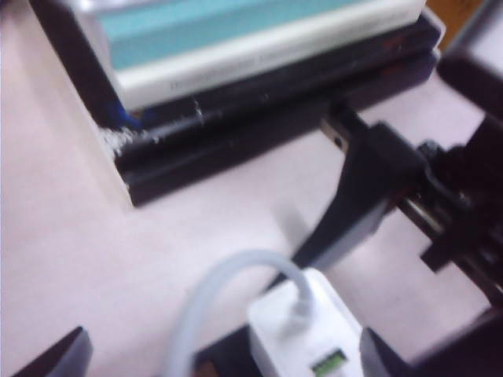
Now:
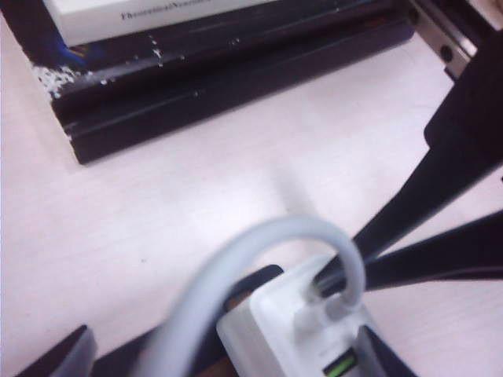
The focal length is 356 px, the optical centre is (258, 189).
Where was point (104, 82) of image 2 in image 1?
[156, 138]
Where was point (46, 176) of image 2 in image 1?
[106, 218]
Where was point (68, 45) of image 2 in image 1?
[127, 111]
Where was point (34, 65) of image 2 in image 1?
[100, 128]
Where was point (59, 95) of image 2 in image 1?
[120, 151]
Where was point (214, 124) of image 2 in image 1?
[247, 168]
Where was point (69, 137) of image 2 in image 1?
[127, 185]
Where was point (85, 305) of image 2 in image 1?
[138, 332]
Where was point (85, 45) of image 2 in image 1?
[141, 109]
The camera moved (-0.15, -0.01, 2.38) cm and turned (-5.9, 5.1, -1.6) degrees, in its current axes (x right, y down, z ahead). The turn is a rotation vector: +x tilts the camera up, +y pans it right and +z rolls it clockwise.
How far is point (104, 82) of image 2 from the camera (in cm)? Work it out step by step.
Match in image 1: (156, 138)
Lens distortion: small
Without the rotation = (156, 138) rotated by (5.9, -5.1, 1.6) degrees = (120, 94)
Disparity in x = 120 - 104 = 16 px
Pixels from centre = 120 - 258 = -138 px
Depth = (focal length * move right - pixels from centre * move ahead) / disparity = (356 * (-0.15) - (-138) * 2.38) / 16 = (-53.4 - (-328.44)) / 16 = 275.04 / 16 = 17.2 cm
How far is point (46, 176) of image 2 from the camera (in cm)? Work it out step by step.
Match in image 1: (106, 218)
Lens distortion: small
Without the rotation = (106, 218) rotated by (5.9, -5.1, 1.6) degrees = (67, 177)
Disparity in x = 67 - 46 = 21 px
Pixels from centre = 67 - 258 = -191 px
Depth = (focal length * move right - pixels from centre * move ahead) / disparity = (356 * (-0.15) - (-191) * 2.38) / 21 = (-53.4 - (-454.58)) / 21 = 401.18 / 21 = 19.1 cm
